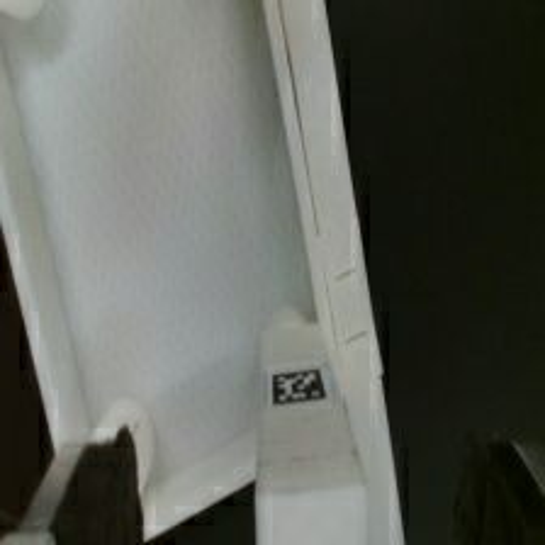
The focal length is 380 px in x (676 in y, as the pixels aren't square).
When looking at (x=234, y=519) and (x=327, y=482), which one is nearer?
(x=327, y=482)

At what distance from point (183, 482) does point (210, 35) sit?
145 mm

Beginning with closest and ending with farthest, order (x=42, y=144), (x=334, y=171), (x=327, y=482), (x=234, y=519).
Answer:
(x=327, y=482), (x=334, y=171), (x=42, y=144), (x=234, y=519)

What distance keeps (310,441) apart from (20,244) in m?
0.17

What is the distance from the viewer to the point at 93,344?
0.23 metres

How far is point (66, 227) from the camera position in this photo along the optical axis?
0.22 metres

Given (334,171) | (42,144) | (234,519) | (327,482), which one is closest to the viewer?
(327,482)

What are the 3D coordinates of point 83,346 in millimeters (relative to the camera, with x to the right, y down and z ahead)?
(-113, 26, 227)

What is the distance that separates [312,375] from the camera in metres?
0.16

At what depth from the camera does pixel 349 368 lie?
20.6 cm

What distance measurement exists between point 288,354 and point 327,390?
0.04 metres

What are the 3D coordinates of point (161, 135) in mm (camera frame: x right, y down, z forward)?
(-65, -42, 217)

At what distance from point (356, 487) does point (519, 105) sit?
0.612 ft

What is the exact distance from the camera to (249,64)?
215 millimetres

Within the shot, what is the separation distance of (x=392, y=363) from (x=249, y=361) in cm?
8.7

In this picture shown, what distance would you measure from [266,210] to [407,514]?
140 mm

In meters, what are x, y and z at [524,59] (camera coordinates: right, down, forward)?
(0.141, -0.067, 0.219)

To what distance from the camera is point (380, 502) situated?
0.697 feet

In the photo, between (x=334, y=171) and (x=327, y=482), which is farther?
(x=334, y=171)

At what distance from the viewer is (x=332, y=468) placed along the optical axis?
4.36 inches

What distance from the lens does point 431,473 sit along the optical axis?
0.24 meters

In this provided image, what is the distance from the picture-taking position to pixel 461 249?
22.9 centimetres

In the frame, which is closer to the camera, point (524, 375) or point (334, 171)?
point (334, 171)
